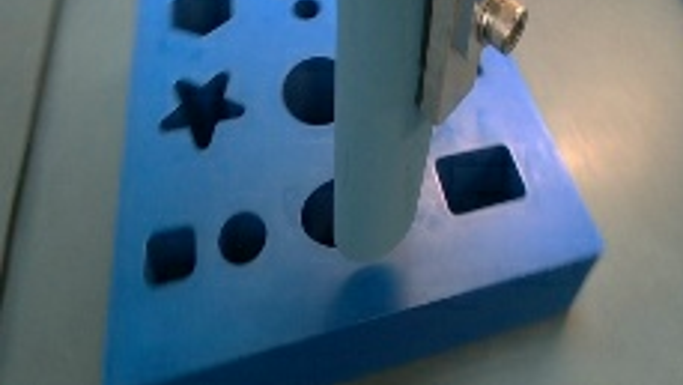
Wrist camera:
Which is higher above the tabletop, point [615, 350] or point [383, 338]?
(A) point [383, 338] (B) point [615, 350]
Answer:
(A)
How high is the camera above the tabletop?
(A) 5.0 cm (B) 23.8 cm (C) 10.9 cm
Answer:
(B)
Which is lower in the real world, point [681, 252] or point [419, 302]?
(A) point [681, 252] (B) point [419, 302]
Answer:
(A)
